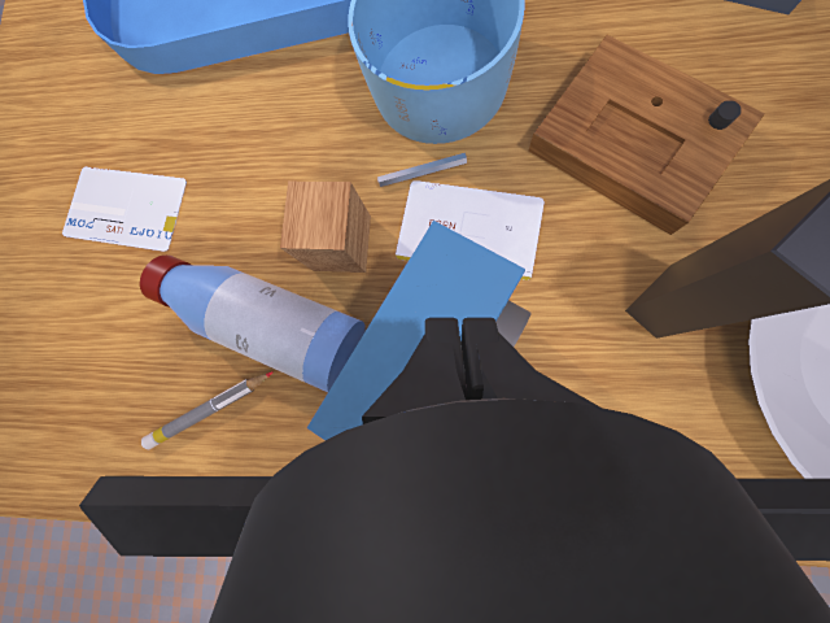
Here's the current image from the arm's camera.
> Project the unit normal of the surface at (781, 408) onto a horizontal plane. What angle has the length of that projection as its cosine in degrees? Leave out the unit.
56
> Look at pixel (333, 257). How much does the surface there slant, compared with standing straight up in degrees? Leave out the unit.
0
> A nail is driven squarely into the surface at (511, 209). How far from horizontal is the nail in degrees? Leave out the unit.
90
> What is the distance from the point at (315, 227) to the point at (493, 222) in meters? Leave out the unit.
0.110
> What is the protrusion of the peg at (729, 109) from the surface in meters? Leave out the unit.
0.009
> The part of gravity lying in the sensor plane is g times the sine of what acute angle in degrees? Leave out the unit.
11
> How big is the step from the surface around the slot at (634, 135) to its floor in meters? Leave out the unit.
0.004
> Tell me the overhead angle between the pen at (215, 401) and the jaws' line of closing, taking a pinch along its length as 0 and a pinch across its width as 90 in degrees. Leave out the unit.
29
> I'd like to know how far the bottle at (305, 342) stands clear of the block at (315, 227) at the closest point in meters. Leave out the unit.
0.019
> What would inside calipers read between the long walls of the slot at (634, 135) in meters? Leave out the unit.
0.025
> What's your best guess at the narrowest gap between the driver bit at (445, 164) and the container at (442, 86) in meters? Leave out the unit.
0.011
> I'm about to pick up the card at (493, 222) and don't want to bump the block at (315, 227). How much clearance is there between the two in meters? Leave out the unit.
0.019
